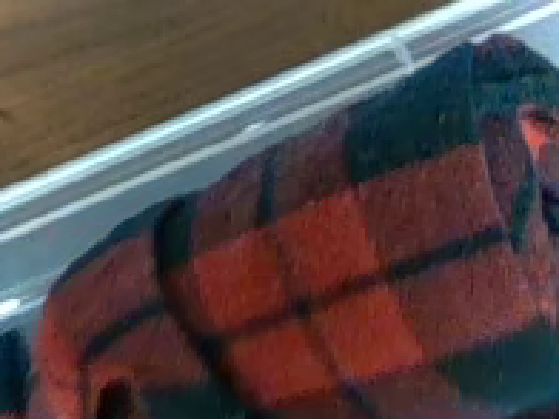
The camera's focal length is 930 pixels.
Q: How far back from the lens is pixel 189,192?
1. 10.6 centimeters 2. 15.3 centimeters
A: 2. 15.3 centimeters
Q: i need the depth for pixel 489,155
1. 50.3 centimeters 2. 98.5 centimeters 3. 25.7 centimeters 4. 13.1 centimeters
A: 4. 13.1 centimeters
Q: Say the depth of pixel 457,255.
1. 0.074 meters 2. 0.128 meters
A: 2. 0.128 meters
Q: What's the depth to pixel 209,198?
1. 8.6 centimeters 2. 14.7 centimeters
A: 2. 14.7 centimeters
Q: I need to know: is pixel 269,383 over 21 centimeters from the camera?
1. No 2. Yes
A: 1. No
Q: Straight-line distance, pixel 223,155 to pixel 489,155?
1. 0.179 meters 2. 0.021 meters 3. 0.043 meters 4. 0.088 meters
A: 3. 0.043 meters
